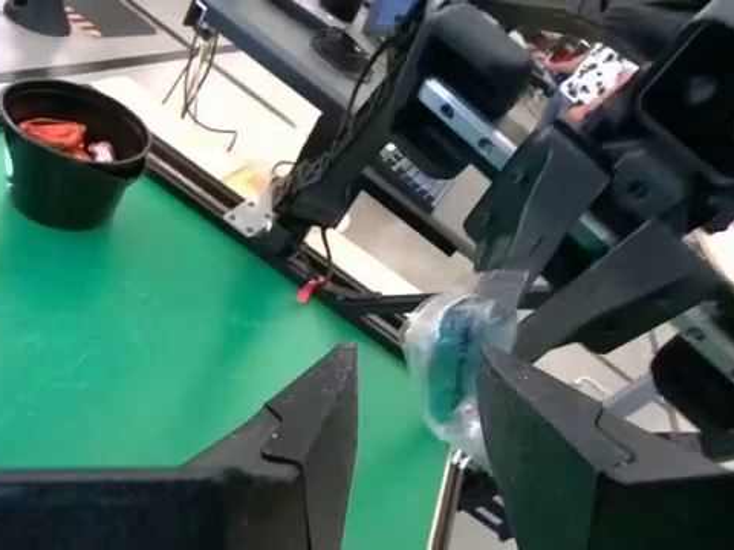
At what distance from the camera does pixel <376, 289> appear in mm? Digits only.

800

How far is the candy at <451, 350> located from pixel <376, 289> in mm? Digits only.

668

Work out how far pixel <283, 211> is from pixel <274, 71>. [mm] Digits only.

433

Find out if the candy at <451, 350> is farther than 280 mm from the camera
Reply YES or NO.

NO

the depth at pixel <274, 71> in mm? Digits only.

958

how much further is pixel <283, 211> than pixel <623, 217> from the cam
[mm] Digits only.

490

